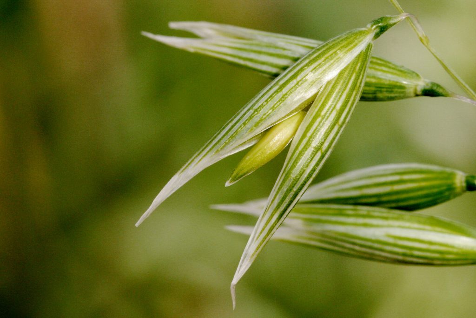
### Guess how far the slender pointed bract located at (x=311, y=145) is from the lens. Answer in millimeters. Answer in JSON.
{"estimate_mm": 34}

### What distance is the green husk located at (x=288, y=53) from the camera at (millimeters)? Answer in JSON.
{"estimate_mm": 40}

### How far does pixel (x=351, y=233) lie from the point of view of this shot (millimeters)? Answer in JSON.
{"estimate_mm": 40}

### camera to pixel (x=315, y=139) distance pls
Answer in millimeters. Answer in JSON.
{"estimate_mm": 34}

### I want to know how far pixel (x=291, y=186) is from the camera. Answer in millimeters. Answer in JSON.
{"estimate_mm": 33}

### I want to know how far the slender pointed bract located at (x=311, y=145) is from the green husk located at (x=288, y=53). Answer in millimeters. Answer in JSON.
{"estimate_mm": 10}

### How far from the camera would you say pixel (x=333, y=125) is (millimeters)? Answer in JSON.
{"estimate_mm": 34}

